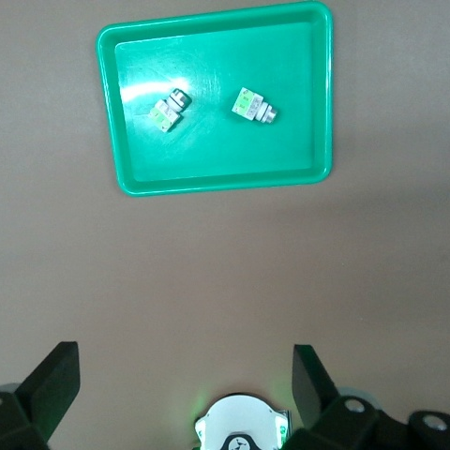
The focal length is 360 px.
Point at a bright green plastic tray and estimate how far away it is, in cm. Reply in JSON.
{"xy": [272, 51], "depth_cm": 53.4}
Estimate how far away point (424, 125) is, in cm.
55.3
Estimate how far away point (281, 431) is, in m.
0.726
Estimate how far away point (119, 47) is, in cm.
54.4
